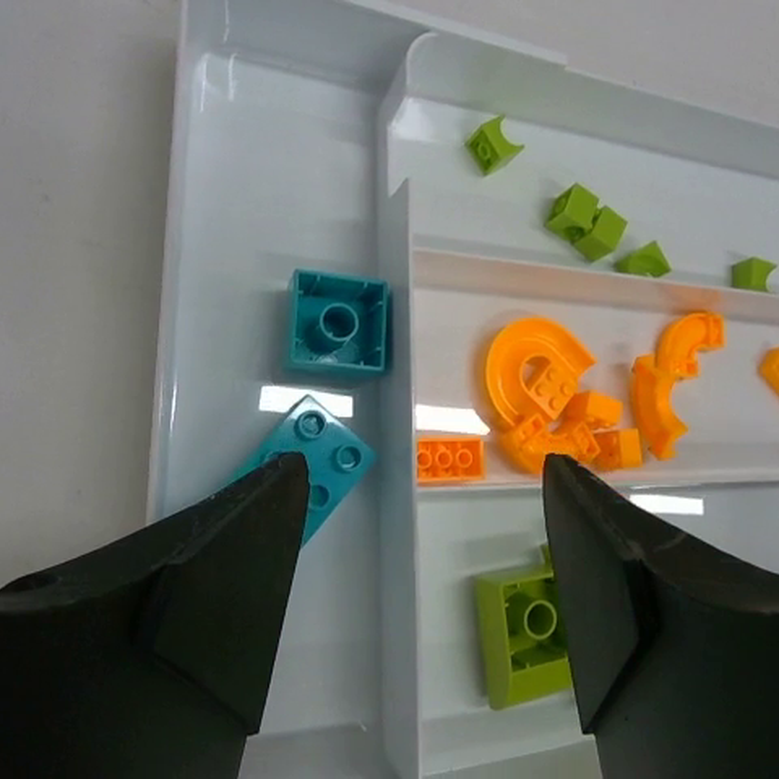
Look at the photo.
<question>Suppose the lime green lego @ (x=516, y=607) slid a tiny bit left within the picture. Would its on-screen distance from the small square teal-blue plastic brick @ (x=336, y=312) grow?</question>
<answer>no</answer>
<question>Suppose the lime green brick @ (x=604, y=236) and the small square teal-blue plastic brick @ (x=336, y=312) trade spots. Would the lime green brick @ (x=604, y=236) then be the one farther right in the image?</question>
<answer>no</answer>
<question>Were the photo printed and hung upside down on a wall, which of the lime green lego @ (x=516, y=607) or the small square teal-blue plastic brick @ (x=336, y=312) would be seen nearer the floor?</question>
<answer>the small square teal-blue plastic brick</answer>
